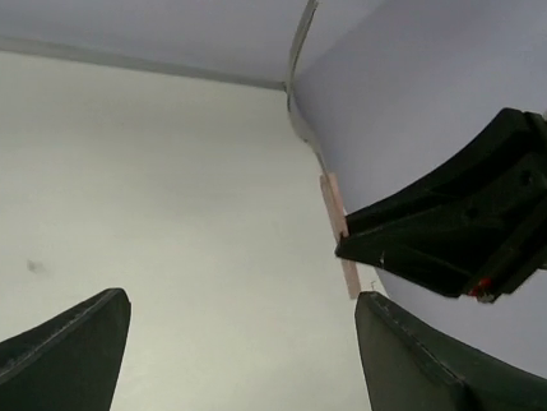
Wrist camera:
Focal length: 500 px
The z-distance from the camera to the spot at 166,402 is 19 inches.
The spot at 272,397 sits 24 inches from the camera.
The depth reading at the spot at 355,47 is 38 inches.
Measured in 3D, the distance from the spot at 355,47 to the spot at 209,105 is 13 inches.
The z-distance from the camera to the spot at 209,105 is 31 inches.
